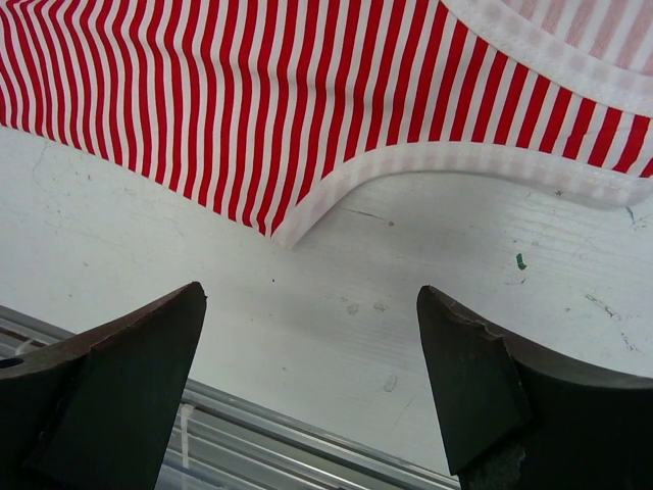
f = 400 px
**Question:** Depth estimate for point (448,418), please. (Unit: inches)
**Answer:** The camera is 4.5 inches from point (448,418).

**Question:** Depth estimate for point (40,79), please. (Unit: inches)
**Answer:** The camera is 8.8 inches from point (40,79).

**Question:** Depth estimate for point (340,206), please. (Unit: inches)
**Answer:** The camera is 7.9 inches from point (340,206).

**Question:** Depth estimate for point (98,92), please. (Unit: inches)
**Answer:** The camera is 8.5 inches from point (98,92).

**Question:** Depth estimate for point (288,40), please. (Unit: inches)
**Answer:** The camera is 6.9 inches from point (288,40).

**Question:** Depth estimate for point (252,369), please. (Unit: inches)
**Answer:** The camera is 10.4 inches from point (252,369).

